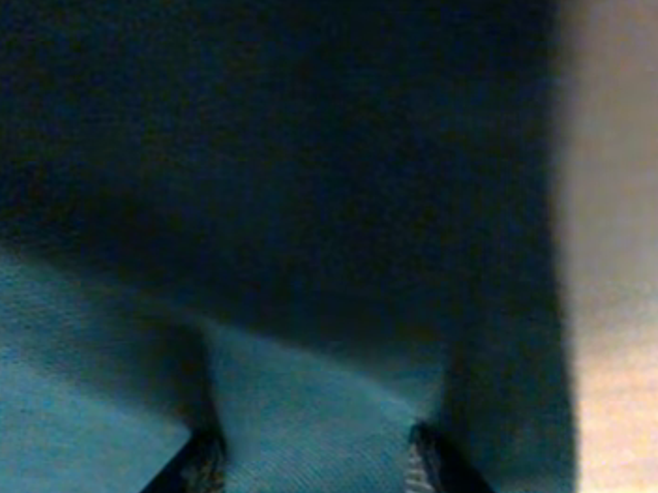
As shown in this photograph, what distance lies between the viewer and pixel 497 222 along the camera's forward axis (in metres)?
0.08

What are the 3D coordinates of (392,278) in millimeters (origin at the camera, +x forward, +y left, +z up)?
(82, -8, -4)

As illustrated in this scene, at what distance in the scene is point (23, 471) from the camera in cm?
10.2

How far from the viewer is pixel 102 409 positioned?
0.307ft

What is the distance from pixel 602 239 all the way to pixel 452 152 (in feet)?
0.08

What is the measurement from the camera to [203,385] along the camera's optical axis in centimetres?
9.2

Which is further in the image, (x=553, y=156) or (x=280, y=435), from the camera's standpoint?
(x=280, y=435)

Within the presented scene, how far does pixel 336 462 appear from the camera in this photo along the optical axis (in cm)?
10.4

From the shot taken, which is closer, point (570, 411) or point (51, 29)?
point (51, 29)

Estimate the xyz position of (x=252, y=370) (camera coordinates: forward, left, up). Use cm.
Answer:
(9.0, 1.2, -1.8)

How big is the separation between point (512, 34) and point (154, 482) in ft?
0.21

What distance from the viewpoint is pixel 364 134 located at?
0.07 m

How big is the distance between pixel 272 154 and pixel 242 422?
48 millimetres

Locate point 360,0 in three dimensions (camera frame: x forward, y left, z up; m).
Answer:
(0.061, -0.003, 0.024)

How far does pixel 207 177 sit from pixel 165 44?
0.02m

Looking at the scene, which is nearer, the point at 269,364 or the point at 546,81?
the point at 546,81

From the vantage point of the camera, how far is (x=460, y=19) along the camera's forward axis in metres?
0.06

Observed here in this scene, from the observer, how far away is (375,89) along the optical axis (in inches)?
2.60

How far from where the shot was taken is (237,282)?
0.08m

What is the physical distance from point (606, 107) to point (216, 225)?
47 mm
